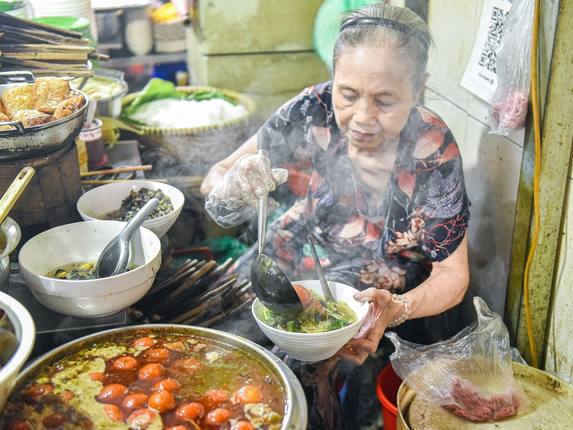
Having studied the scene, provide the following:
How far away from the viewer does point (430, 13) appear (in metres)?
3.53

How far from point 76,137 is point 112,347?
109cm

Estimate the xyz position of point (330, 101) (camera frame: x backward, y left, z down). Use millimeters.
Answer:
(-2896, -239, -613)

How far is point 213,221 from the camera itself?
4045 millimetres

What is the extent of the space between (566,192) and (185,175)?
8.98ft

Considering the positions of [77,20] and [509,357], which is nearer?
[509,357]

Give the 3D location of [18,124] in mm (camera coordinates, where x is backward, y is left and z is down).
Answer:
(-2037, 1027, -349)

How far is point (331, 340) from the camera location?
185cm

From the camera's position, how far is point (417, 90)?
8.41ft

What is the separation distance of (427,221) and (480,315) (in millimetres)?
511

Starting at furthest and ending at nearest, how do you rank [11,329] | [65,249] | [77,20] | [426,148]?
[77,20] → [426,148] → [65,249] → [11,329]

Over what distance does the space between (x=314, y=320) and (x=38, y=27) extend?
2.42 m

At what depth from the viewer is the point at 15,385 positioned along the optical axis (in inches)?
64.3

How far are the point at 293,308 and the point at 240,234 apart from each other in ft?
7.24

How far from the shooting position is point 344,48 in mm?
2490

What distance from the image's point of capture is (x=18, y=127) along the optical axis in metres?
2.05

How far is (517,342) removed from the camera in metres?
2.77

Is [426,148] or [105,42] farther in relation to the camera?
[105,42]

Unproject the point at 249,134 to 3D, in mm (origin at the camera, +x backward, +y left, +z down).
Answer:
(-4590, 320, -689)

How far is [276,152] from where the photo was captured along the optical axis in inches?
120

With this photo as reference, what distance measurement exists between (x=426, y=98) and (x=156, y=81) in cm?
270

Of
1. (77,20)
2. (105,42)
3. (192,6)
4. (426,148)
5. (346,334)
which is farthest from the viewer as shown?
(105,42)

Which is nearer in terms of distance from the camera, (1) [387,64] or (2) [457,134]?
(1) [387,64]
